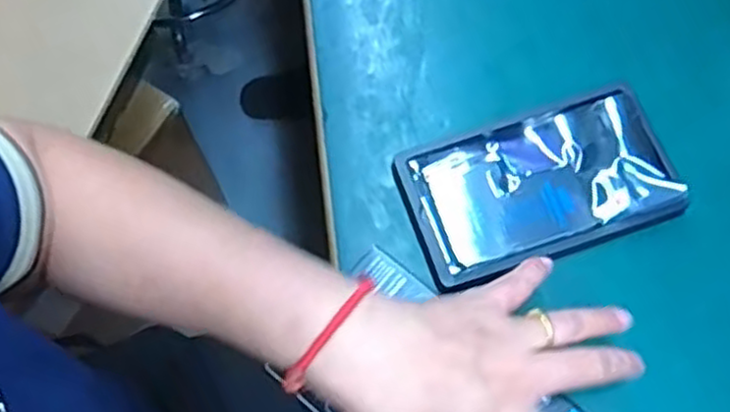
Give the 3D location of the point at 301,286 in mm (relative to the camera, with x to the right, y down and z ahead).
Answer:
(-29, 37, 334)

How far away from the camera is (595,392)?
0.41m

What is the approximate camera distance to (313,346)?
1.049 feet

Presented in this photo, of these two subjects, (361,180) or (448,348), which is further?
(361,180)

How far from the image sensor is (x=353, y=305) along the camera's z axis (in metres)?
0.33

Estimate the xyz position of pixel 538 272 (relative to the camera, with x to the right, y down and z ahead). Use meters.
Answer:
(0.094, 0.036, 0.393)

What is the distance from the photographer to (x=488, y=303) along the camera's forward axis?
0.36m

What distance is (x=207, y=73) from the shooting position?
1.31 metres

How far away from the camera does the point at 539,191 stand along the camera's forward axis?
452 millimetres

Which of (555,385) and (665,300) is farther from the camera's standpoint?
(665,300)

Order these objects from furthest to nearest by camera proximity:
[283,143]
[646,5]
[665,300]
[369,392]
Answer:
[283,143]
[646,5]
[665,300]
[369,392]

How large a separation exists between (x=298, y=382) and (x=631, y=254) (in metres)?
0.23

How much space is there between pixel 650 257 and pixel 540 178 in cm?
8.1

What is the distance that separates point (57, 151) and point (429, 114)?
0.23 metres

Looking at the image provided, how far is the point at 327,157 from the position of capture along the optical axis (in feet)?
1.53

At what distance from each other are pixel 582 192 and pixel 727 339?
119 mm

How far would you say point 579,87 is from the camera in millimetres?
472

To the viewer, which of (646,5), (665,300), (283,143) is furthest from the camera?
(283,143)

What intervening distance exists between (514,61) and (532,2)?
0.05 m

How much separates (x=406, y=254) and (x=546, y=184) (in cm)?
10.0

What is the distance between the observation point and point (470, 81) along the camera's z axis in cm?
48.5

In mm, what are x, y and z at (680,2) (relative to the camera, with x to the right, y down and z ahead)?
(212, -136, 495)

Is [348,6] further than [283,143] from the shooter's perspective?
No
